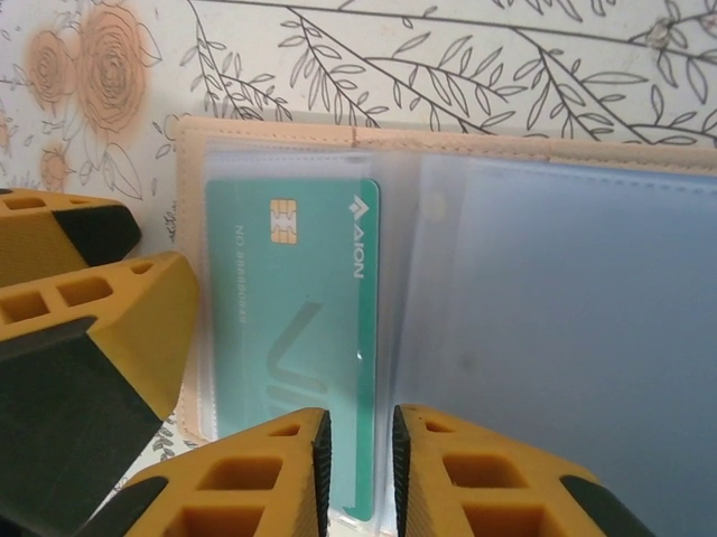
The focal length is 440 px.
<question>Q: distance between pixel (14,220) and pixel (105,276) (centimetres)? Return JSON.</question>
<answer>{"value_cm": 4.8}</answer>
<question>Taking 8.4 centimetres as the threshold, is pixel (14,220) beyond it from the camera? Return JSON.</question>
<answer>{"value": true}</answer>
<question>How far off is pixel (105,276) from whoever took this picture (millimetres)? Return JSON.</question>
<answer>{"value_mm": 106}</answer>
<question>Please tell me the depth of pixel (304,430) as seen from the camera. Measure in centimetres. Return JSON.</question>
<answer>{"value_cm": 7.9}</answer>
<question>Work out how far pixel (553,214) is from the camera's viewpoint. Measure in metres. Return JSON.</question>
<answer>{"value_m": 0.086}</answer>
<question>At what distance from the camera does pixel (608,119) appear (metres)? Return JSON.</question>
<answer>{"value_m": 0.080}</answer>
